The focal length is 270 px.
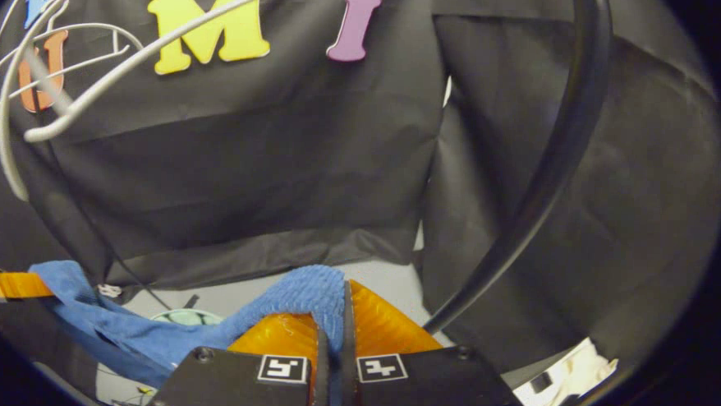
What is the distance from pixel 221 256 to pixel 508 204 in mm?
1273

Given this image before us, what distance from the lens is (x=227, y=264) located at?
3.996 ft

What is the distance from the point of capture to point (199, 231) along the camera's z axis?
3.290 feet

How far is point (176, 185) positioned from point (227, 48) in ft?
1.909

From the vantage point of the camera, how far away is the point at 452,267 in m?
0.970

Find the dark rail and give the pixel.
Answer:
[565,124]

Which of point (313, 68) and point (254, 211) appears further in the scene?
point (254, 211)

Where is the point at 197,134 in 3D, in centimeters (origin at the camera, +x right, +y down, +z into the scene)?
(-52.1, -24.2, 69.9)

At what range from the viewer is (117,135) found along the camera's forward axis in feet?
1.821

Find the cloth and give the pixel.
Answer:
(135, 334)

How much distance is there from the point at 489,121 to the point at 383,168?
1.518 ft

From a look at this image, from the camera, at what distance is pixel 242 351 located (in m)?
0.074

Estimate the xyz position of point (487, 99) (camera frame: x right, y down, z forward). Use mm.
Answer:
(372, -323, 635)

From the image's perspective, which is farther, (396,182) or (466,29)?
(396,182)

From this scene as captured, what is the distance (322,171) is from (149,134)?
2.176 ft

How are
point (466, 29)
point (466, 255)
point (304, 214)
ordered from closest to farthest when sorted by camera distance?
1. point (466, 29)
2. point (466, 255)
3. point (304, 214)

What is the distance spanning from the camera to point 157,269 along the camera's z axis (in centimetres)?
104.8

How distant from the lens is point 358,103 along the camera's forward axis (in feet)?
2.675

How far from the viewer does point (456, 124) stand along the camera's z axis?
0.829m
